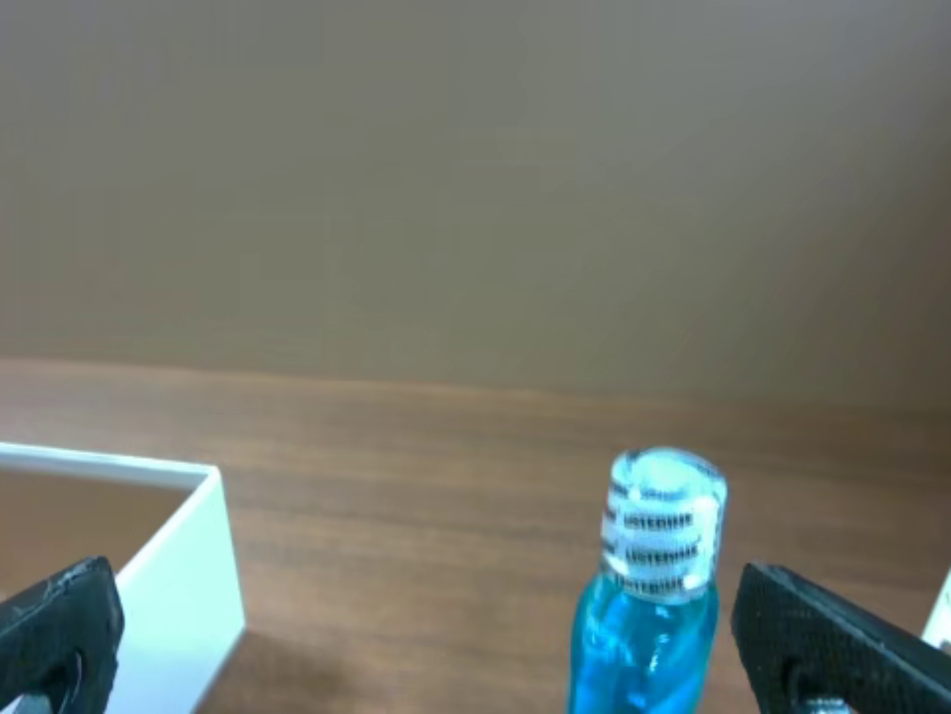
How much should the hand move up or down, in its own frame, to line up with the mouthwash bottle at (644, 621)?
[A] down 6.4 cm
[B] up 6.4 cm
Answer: A
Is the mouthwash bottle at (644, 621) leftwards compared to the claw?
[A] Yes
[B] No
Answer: B
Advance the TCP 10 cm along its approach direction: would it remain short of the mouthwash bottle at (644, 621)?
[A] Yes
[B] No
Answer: B
